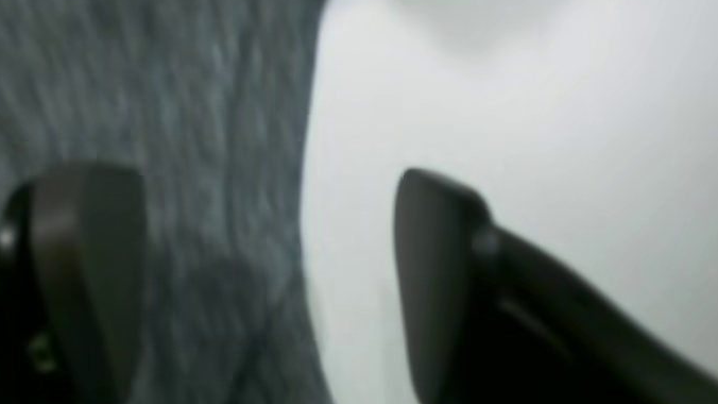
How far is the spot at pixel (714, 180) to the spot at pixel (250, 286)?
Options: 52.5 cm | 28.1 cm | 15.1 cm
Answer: 15.1 cm
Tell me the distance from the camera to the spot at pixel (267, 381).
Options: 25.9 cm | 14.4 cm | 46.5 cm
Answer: 14.4 cm
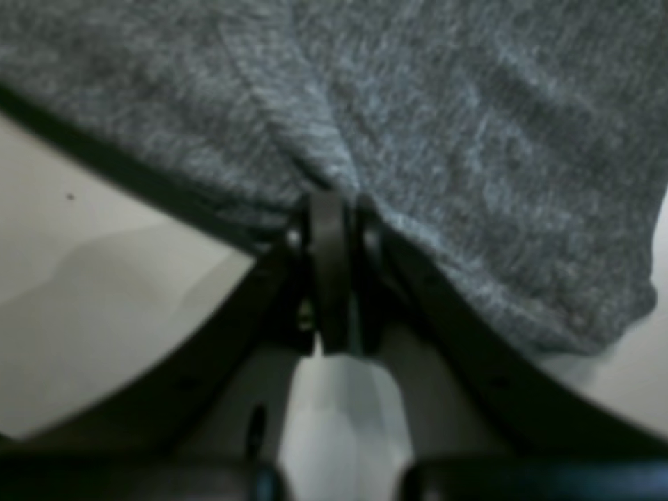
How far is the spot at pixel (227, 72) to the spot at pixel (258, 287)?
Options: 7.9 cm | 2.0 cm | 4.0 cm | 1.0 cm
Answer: 7.9 cm
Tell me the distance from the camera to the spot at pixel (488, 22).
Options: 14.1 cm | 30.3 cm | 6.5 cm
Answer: 14.1 cm
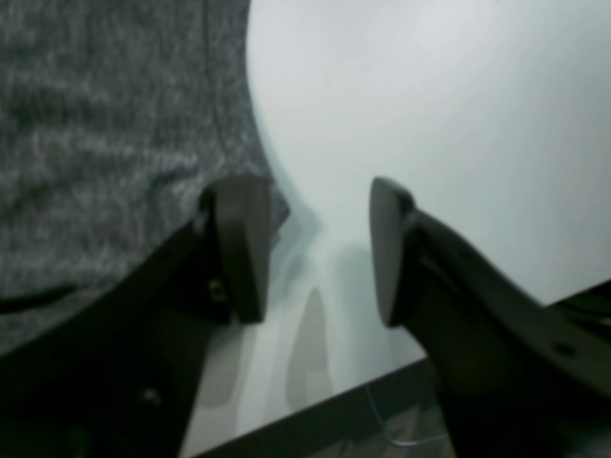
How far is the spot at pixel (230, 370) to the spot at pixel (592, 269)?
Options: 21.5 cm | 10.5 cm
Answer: 21.5 cm
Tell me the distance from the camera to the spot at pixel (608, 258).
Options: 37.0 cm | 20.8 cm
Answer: 20.8 cm
